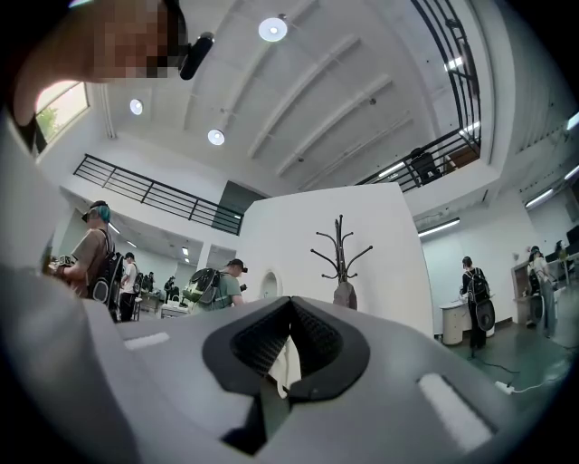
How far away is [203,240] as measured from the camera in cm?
330.2

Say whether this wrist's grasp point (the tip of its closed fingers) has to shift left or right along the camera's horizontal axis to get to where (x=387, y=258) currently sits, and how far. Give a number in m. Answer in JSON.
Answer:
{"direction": "right", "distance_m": 0.650}

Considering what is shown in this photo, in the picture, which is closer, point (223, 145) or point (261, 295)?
point (261, 295)

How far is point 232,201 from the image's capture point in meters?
4.418

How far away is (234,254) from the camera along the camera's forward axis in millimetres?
3866

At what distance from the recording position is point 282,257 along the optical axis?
5.841ft

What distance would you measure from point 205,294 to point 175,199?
3465mm

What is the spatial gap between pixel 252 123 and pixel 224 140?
1267mm

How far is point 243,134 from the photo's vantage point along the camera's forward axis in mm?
4018

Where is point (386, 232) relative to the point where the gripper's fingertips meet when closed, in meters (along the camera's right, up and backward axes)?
(0.683, 0.038, -0.741)

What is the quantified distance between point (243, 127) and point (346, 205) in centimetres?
458.3

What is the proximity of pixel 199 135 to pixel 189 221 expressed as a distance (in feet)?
10.475

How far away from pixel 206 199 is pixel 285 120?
11.480 feet

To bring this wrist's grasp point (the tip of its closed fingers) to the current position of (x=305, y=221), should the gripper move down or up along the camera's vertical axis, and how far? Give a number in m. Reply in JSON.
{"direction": "up", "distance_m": 0.160}

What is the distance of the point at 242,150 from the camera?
4606 millimetres

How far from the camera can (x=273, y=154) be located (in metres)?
4.869

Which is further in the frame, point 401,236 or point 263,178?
point 263,178

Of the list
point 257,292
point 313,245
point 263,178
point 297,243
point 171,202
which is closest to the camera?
point 313,245

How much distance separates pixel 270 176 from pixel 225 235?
3326mm

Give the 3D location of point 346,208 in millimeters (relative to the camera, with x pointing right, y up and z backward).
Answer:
(522, 200, -1208)

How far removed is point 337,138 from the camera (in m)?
4.049

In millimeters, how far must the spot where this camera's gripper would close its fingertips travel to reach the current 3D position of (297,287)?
1387

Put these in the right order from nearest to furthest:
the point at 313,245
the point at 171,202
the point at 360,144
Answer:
the point at 313,245 → the point at 171,202 → the point at 360,144

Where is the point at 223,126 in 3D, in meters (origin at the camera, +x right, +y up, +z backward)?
(-2.228, 3.411, -3.571)

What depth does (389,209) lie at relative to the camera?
87.9 centimetres

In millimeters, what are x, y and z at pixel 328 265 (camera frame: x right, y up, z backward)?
(336, -308, -1164)

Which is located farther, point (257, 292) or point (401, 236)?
point (257, 292)
